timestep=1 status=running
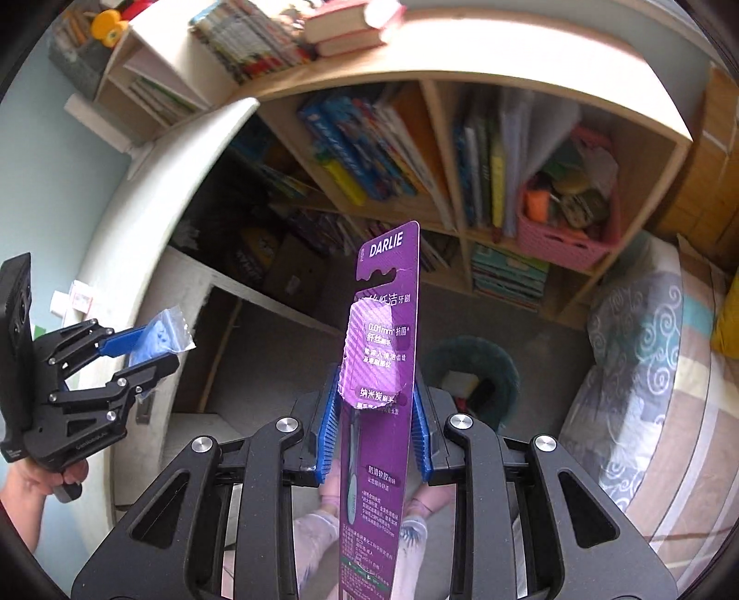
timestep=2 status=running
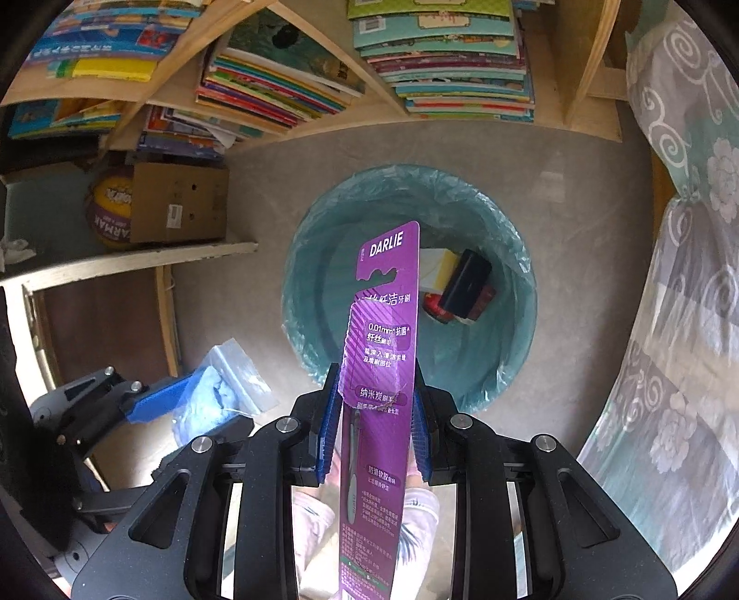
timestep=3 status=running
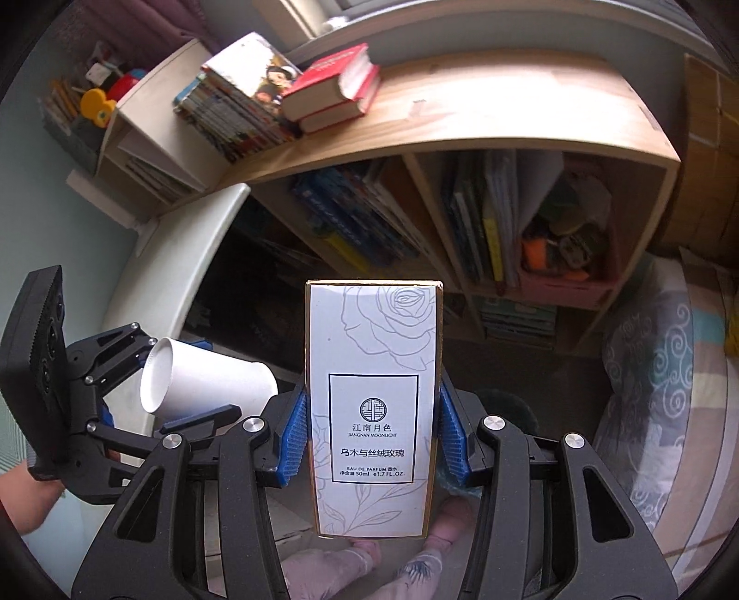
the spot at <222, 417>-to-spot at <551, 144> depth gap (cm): 5.2
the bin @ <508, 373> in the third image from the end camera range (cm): 52.2
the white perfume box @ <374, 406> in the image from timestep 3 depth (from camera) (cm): 9.1
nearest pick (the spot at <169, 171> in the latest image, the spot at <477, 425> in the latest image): spot at <477, 425> in the latest image
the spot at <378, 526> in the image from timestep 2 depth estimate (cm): 8.5
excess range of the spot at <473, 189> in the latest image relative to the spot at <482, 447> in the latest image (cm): 26.0
